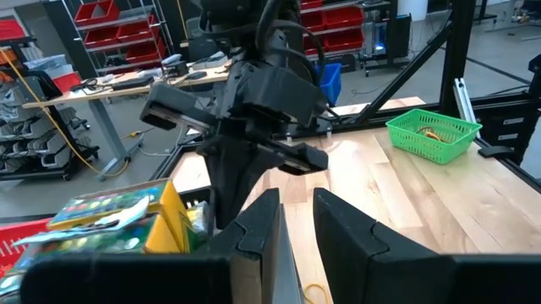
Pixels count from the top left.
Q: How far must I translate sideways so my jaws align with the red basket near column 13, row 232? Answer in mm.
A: left by 242 millimeters
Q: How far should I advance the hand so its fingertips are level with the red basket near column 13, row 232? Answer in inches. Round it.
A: 4 inches
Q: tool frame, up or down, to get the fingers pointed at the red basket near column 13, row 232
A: down
